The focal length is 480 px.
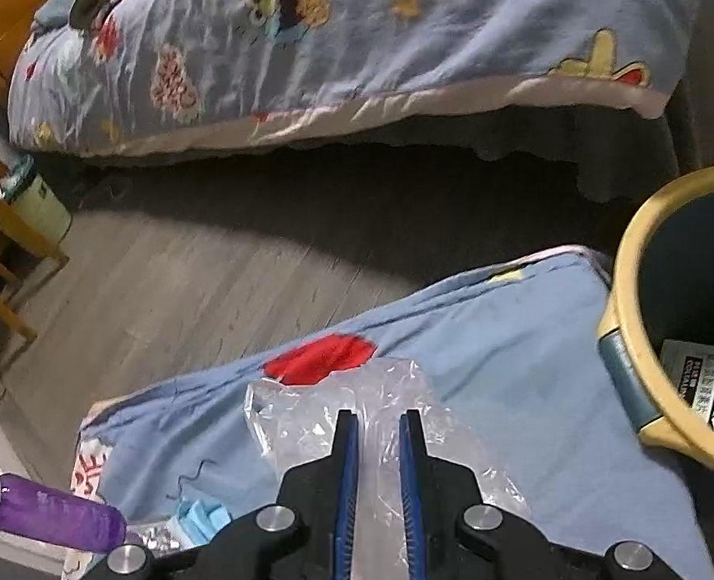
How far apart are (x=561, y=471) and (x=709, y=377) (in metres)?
0.257

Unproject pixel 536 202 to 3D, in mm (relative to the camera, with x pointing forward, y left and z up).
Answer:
(693, -275, 137)

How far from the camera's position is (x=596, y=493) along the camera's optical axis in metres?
0.238

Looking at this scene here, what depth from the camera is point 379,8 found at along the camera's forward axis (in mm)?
467

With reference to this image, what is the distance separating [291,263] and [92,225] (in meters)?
0.900

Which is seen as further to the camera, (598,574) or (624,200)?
(624,200)

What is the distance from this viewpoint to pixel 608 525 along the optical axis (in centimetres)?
22.4

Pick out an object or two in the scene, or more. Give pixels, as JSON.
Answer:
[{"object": "crumpled clear plastic bag", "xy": [385, 417]}]

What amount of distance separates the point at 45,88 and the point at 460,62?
136.0 cm

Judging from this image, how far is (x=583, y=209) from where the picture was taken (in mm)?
652

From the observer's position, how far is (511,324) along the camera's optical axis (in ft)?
1.067

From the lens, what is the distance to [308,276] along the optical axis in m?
0.793

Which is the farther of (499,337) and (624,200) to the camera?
(624,200)

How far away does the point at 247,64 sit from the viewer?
649mm

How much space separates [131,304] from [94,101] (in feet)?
1.719

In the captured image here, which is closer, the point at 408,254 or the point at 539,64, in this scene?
the point at 539,64

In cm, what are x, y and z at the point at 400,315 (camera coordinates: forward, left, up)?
(36.4, -3.3, -1.9)

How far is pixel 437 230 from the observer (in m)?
0.740
